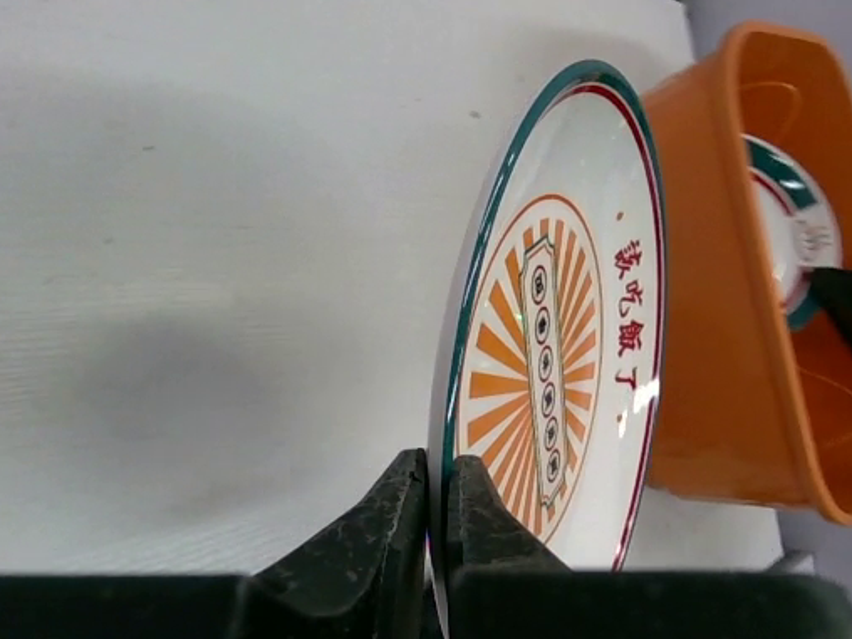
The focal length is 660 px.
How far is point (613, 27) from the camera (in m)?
0.65
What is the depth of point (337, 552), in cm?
8.7
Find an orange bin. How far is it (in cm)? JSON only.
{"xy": [722, 321], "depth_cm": 47.5}
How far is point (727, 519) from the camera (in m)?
0.70
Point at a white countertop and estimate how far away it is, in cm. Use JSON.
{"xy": [193, 237], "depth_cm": 35.2}
